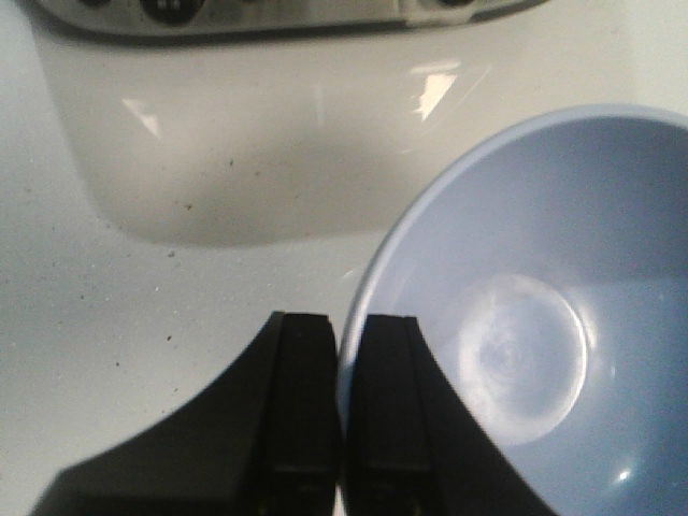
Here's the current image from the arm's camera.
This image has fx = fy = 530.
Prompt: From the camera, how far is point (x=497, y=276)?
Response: Approx. 15.9 cm

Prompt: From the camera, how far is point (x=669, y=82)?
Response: Approx. 27.9 cm

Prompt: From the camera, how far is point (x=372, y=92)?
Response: Approx. 26.1 cm

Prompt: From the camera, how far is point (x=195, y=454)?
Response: Approx. 6.8 cm

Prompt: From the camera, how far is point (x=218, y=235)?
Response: Approx. 24.3 cm

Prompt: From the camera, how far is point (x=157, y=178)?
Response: Approx. 24.5 cm

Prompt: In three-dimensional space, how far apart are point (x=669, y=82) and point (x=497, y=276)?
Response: Approx. 19.6 cm

